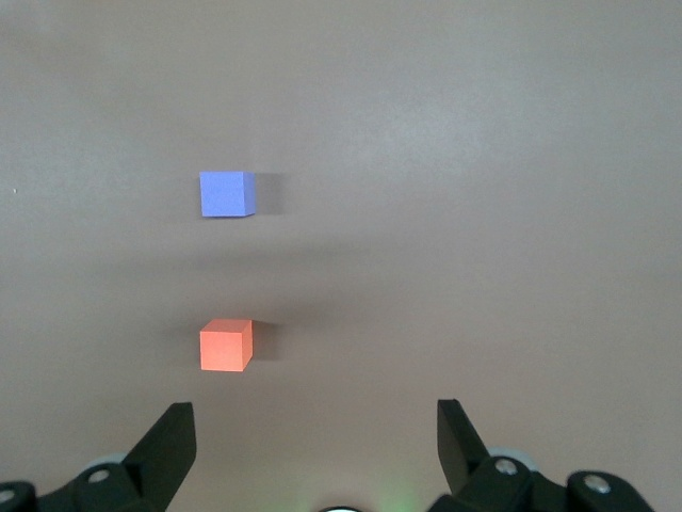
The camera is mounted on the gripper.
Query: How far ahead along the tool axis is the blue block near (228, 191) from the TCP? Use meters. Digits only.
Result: 0.410
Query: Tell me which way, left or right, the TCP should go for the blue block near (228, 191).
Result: left
